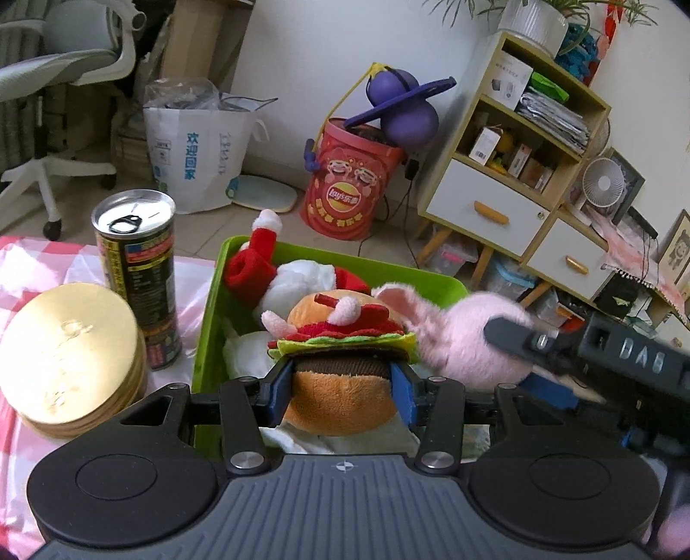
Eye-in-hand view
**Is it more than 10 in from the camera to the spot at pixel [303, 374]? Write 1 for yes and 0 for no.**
0

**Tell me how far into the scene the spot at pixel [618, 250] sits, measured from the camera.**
32.9 in

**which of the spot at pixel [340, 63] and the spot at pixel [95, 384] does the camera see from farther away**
the spot at pixel [340, 63]

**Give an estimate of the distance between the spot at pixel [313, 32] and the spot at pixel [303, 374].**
45.0 in

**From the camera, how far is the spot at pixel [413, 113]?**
29.9 in

